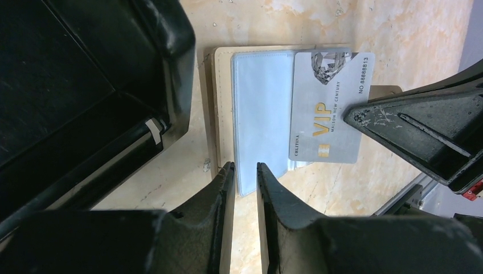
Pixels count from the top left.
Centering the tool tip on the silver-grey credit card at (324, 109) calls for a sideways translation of six centimetres to the right.
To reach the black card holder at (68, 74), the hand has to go left.
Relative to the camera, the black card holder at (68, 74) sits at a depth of ten centimetres.
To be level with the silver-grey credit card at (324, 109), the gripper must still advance five centimetres.
